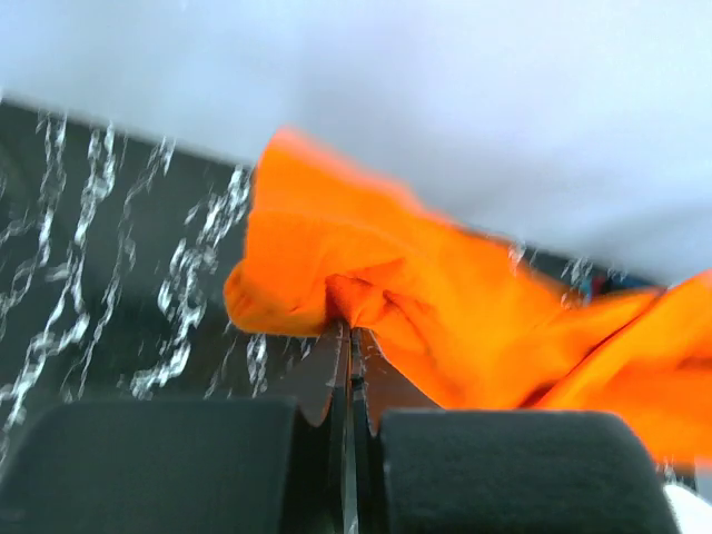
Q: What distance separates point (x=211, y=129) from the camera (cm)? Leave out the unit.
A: 50.6
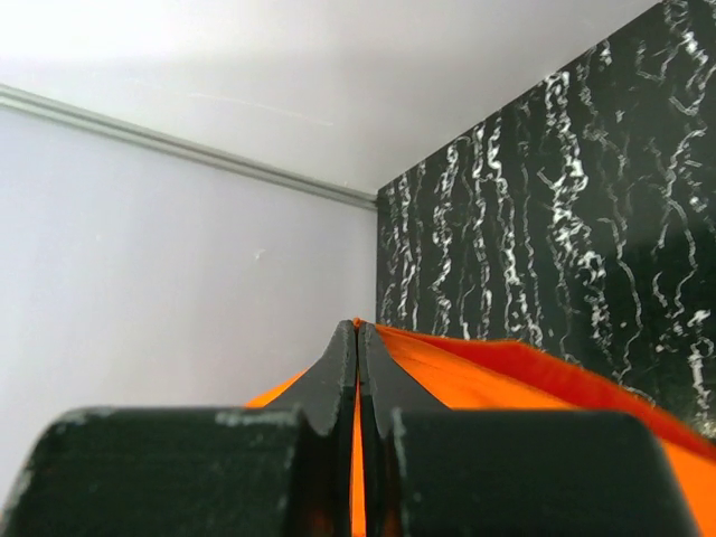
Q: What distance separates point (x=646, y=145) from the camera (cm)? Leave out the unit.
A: 54.9
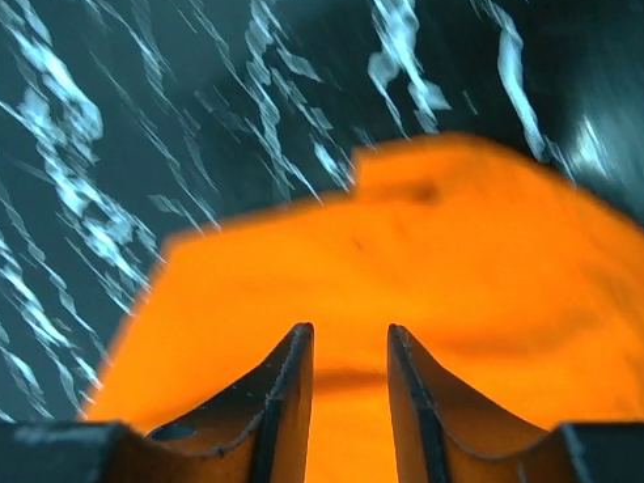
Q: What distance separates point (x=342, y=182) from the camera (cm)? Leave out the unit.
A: 25.4
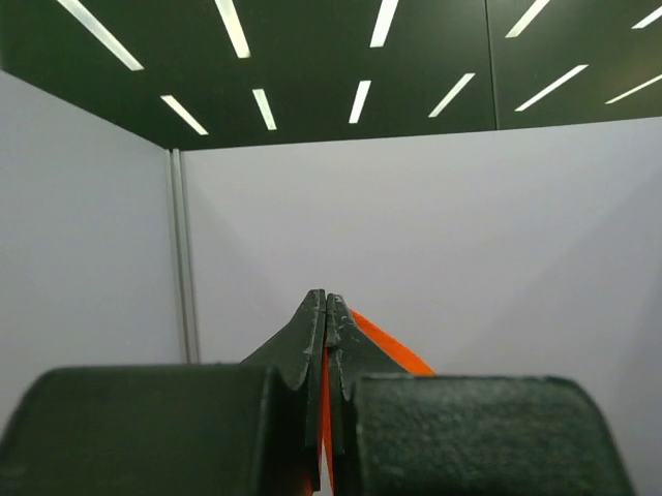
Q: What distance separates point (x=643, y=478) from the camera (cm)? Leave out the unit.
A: 3.4
